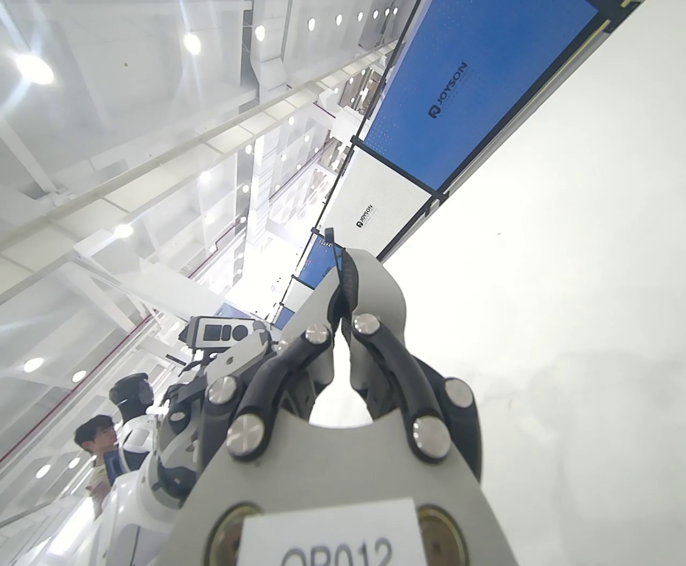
<question>Where along the depth axis is the spot at pixel 232,191, counting from the camera?
Options: 4.63 meters | 8.50 meters</question>
<answer>4.63 meters</answer>
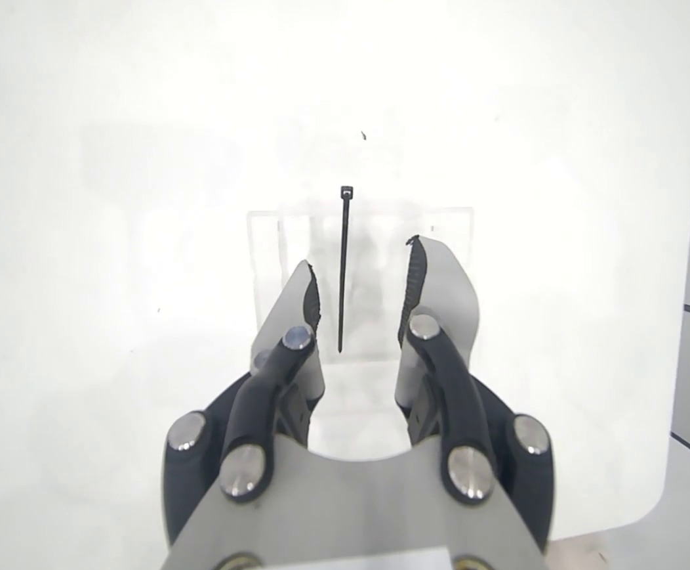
<question>Where along the depth axis is the spot at pixel 642,256, counting from the camera?
Options: 0.08 meters | 0.16 meters</question>
<answer>0.16 meters</answer>
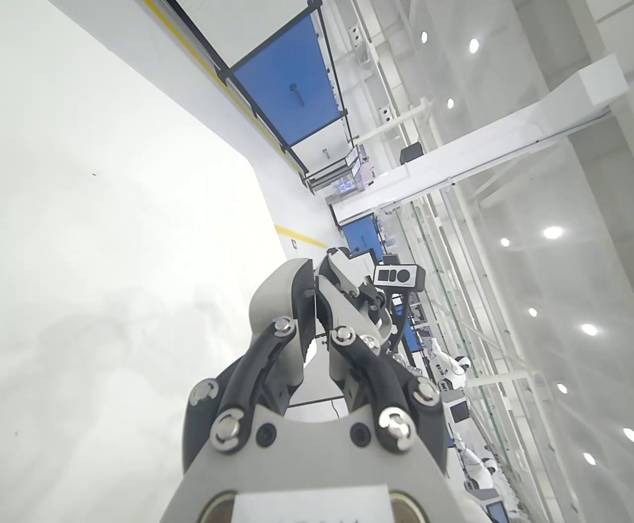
<question>Where along the depth axis is the spot at pixel 527,20, counting from the camera?
Options: 9.61 meters | 4.54 meters | 1.01 meters | 2.14 meters</question>
<answer>2.14 meters</answer>
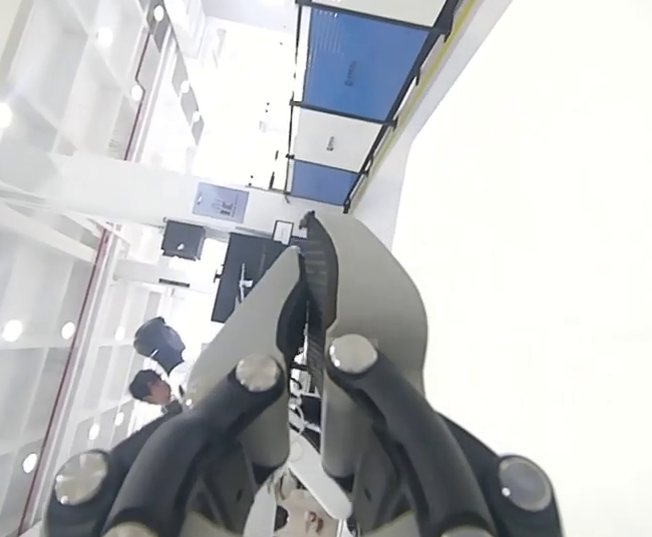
<question>Where along the depth axis is the spot at pixel 639,355, counting from the camera?
Options: 0.37 meters | 0.25 meters | 0.55 meters</question>
<answer>0.25 meters</answer>
